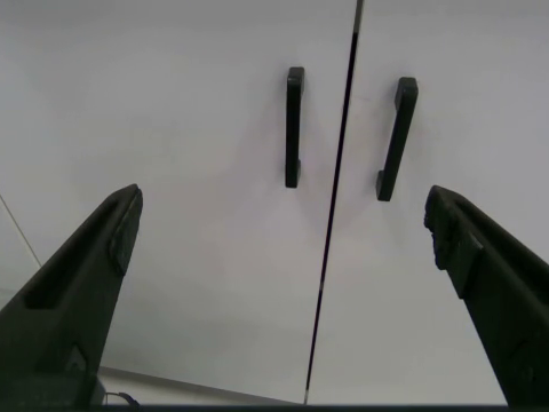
Question: Of point (173, 239) and point (84, 66), which lies nearer to the camera?
Answer: point (84, 66)

Question: I'd like the distance from the camera to point (468, 128). Use cm. Roughly is fine.
Answer: about 31 centimeters

Question: Is point (357, 205) further away from the camera than point (480, 18)?
Answer: yep

